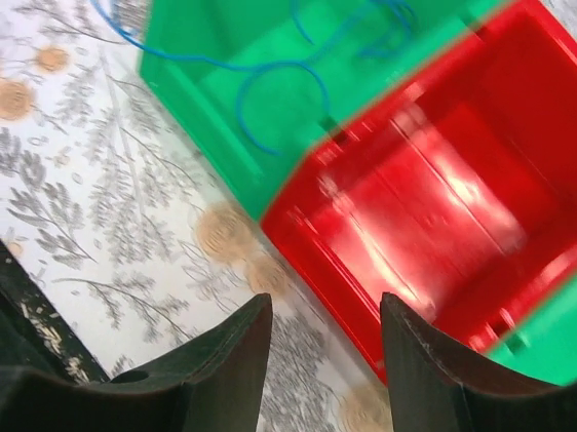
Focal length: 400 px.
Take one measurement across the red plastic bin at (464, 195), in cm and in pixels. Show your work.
Actual size: about 11.6 cm
Opposite edges: (390, 93), (547, 291)
Apparent size = sqrt((547 - 390)^2 + (291 - 93)^2) = 253 px
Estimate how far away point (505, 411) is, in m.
0.045
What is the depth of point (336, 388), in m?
0.250
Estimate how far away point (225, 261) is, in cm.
25.9
